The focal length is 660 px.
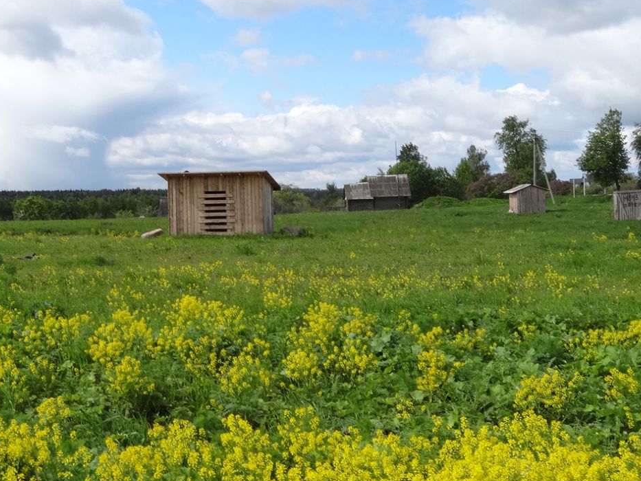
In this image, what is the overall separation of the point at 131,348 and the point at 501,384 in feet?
14.1

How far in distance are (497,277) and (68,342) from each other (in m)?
8.09

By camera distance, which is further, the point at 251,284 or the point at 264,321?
the point at 251,284

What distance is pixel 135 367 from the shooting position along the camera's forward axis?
704 cm

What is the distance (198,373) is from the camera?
7318mm

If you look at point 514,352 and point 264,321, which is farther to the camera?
point 264,321

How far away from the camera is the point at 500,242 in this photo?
66.3 feet

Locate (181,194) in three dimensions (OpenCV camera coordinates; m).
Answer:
(-5.62, -1.87, 26.73)

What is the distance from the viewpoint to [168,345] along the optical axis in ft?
25.9

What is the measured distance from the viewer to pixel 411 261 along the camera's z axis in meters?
16.5

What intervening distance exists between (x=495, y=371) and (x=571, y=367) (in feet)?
2.67

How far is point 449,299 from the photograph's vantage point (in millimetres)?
10284

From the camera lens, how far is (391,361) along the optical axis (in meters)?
7.57

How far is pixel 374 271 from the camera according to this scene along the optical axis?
14.5 metres

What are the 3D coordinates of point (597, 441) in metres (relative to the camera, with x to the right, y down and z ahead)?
(2.28, 1.66, 5.56)

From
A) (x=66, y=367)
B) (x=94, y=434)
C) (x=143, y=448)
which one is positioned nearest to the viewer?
(x=143, y=448)

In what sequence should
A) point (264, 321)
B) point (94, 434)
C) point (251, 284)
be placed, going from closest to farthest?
point (94, 434) < point (264, 321) < point (251, 284)

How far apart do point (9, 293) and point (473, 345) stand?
792cm

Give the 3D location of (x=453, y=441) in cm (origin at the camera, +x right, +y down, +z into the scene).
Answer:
(101, 153, 509)

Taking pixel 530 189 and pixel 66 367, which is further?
pixel 530 189

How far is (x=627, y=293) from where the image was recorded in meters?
10.7

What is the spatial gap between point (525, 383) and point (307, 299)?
470 cm

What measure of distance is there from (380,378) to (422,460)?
2.18 meters
